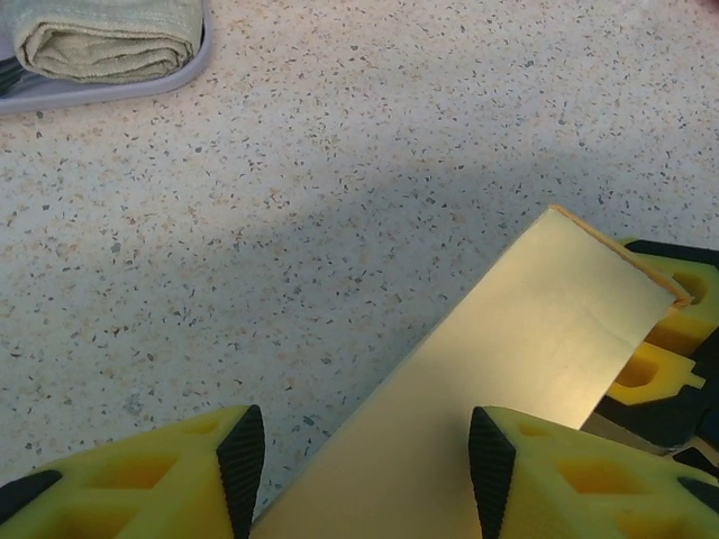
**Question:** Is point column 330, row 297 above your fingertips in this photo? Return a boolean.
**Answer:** true

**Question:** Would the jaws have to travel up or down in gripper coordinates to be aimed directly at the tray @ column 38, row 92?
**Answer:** up

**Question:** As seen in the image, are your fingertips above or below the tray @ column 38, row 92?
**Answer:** below

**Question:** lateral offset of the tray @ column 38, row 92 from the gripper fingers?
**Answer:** left by 0.155 metres

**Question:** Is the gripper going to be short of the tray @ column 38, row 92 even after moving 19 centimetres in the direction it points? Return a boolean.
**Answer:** false

